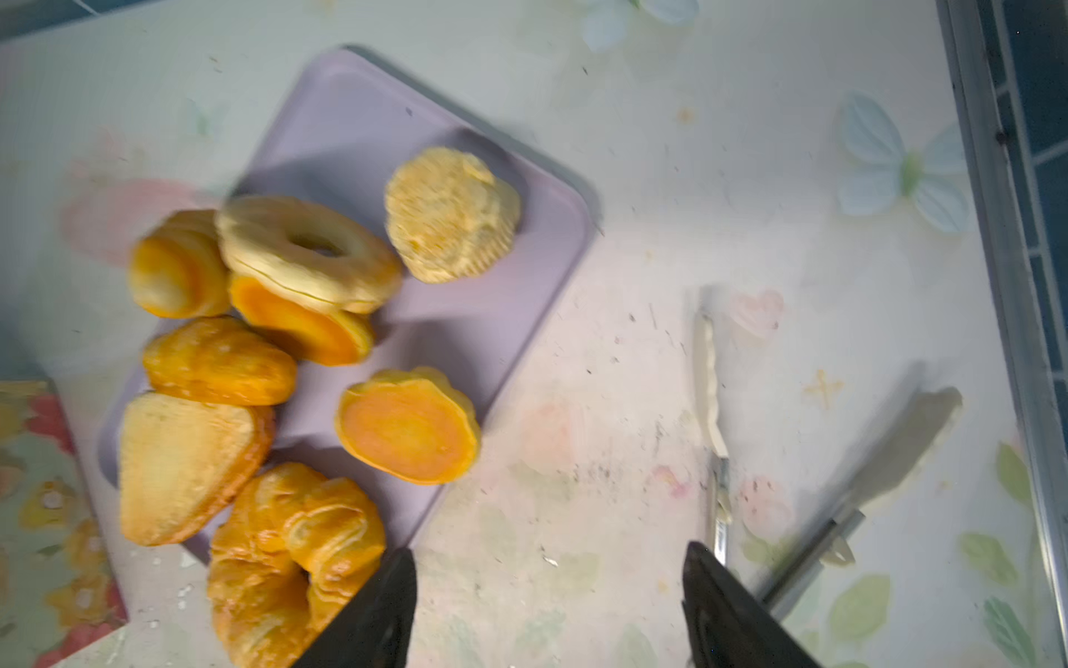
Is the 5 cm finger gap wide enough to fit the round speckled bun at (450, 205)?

No.

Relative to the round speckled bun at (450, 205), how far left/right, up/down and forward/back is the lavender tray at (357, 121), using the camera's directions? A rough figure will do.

9 cm to the left, 9 cm up and 7 cm forward.

